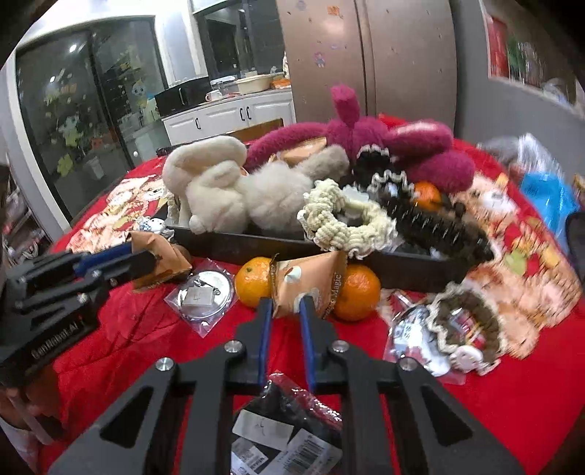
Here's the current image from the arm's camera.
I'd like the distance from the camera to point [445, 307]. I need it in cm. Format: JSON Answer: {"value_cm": 12.1}
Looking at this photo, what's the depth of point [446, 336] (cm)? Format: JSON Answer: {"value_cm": 10.7}
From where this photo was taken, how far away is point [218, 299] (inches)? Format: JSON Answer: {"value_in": 7.0}
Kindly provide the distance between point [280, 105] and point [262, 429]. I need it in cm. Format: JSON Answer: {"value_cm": 172.7}
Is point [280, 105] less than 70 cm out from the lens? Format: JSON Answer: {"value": false}
